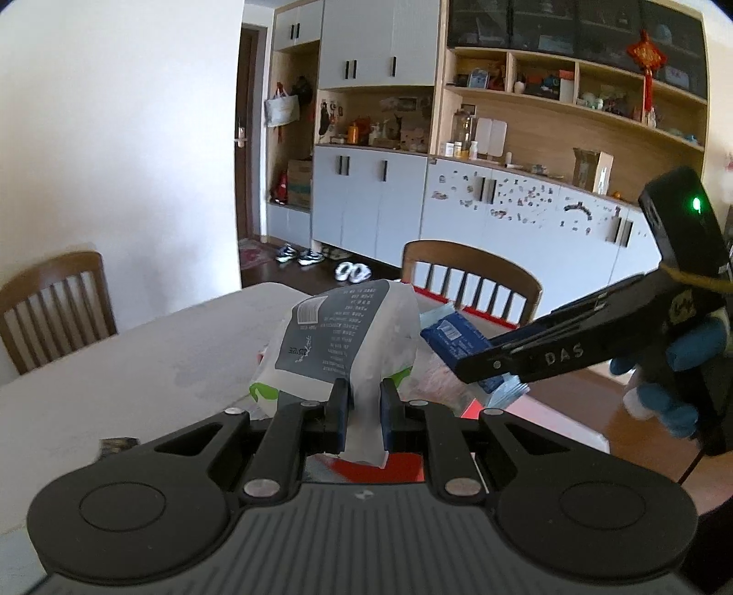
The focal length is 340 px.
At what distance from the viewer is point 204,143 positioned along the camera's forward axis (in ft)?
3.232

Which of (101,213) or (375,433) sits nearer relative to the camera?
(375,433)

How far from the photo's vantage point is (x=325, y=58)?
2088 millimetres

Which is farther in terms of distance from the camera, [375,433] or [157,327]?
[157,327]

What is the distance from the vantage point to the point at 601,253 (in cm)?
152.3

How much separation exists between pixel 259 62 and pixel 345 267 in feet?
6.770

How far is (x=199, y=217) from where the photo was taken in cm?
108.9

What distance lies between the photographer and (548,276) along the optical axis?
1765mm

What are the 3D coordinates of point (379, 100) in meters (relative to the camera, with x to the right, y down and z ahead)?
(0.097, -1.500, 2.192)

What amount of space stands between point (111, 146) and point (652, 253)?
7.663 feet

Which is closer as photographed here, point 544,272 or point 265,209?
point 544,272

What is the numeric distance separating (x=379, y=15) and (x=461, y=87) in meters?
0.843

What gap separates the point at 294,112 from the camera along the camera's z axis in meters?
2.701

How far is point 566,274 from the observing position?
1.694 meters

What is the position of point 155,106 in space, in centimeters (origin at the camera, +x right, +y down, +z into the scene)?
(-64.2, -60.7, 77.3)

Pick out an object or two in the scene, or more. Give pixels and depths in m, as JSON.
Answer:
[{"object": "bag", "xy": [339, 339], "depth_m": 0.141}]

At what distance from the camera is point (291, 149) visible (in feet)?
9.528

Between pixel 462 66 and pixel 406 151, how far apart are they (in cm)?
77.6
